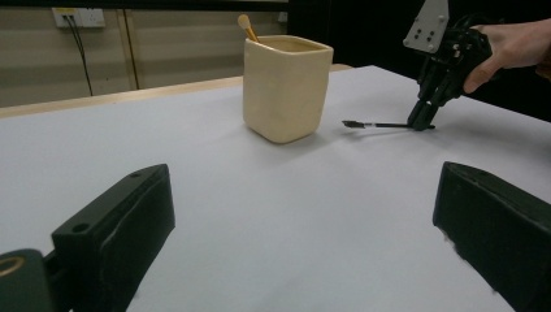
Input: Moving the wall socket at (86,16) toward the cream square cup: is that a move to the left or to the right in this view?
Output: right
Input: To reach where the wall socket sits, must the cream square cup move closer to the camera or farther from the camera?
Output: farther
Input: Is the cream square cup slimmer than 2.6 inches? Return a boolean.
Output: false
